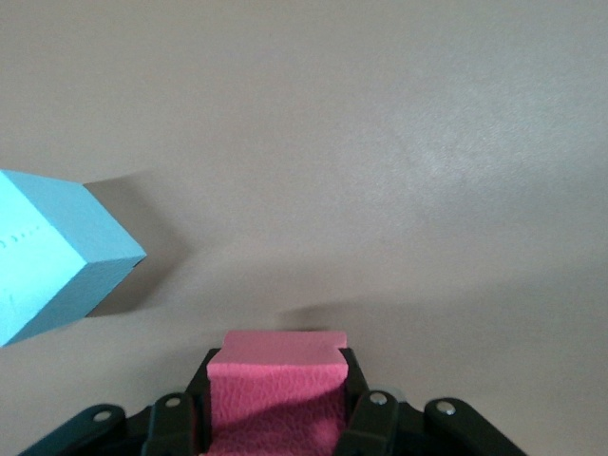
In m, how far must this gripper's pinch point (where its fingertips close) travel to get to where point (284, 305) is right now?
0.058

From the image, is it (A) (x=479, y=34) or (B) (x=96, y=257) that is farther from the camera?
(A) (x=479, y=34)

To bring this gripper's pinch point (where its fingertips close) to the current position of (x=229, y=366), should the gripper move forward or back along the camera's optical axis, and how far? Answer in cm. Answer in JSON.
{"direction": "back", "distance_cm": 3.3}

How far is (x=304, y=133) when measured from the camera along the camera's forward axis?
8.58 inches

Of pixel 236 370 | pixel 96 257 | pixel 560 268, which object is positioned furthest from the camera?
pixel 560 268

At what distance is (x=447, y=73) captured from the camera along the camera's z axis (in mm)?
212

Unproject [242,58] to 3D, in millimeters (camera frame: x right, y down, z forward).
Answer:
(-38, -103, 219)

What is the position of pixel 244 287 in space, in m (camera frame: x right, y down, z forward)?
(-0.037, 0.035, 0.221)

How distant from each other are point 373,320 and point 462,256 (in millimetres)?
64

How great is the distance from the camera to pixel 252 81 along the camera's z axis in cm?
21.9

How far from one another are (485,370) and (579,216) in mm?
105

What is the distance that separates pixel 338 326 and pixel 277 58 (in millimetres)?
164

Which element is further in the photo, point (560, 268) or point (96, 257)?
point (560, 268)

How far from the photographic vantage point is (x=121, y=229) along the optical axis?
222 millimetres

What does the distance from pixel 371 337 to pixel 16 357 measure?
22.2 cm

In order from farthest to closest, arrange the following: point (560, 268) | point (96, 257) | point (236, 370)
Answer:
point (560, 268) > point (96, 257) > point (236, 370)

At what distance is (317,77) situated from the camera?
21.7 centimetres

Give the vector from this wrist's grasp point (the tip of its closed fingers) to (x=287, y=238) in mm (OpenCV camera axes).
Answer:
(0, -54, 56)

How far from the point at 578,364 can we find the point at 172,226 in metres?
0.252

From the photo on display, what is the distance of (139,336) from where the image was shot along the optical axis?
0.225 metres

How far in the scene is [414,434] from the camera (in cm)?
10.4

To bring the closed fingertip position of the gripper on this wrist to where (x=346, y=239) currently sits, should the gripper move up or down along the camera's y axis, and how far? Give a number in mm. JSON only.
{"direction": "up", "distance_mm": 54}

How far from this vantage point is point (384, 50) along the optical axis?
0.214 meters

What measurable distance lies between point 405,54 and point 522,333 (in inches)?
6.95

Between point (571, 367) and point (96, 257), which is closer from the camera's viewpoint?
point (96, 257)

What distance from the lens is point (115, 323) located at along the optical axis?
226mm

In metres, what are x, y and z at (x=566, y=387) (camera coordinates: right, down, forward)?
(0.151, 0.091, 0.211)
